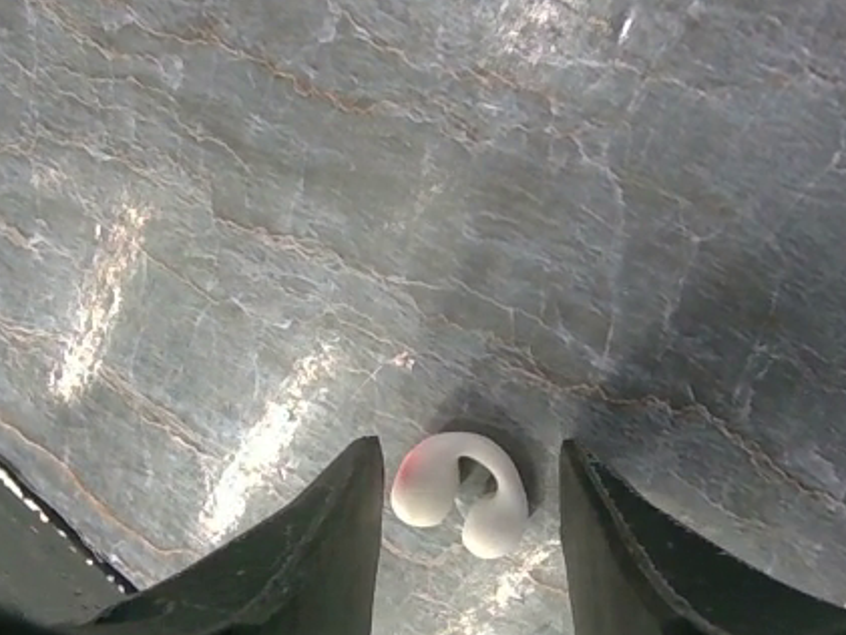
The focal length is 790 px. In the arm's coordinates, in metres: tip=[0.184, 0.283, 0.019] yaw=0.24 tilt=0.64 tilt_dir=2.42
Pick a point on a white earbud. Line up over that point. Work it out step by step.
White earbud: pixel (427, 487)
Spot straight below the gripper: (486, 443)
Error right in the image ≈ -0.009 m
Error up in the image ≈ -0.009 m
Image right, in the arm's axes = (cos(yaw), sin(yaw)) = (cos(0.24), sin(0.24)) = (0.971, 0.238)
Image up, in the arm's axes = (-sin(yaw), cos(yaw)) = (-0.238, 0.971)
Move = error right * image right + error up * image up = -0.009 * (0.971, 0.238) + (-0.009) * (-0.238, 0.971) = (-0.007, -0.011) m
Target = tip + move = (0.184, 0.283) + (-0.007, -0.011) = (0.177, 0.272) m
Length of the move = sqrt((-0.007)^2 + (-0.011)^2) = 0.013 m
Lined up before the move (within 0.02 m)? 0.013 < 0.02, so yes
